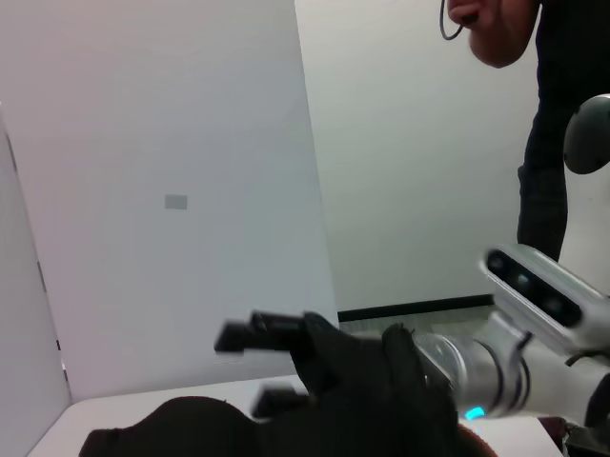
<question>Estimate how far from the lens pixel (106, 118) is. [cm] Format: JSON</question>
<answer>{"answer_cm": 76.3}</answer>
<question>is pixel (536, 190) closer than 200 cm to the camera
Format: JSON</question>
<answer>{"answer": true}</answer>
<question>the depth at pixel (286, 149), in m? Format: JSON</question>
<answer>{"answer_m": 0.785}</answer>
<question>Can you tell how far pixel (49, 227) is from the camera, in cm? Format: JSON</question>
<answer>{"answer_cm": 78.6}</answer>
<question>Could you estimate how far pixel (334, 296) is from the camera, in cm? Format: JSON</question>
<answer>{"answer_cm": 82.6}</answer>
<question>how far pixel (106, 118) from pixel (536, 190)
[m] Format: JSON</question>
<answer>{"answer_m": 0.835}</answer>
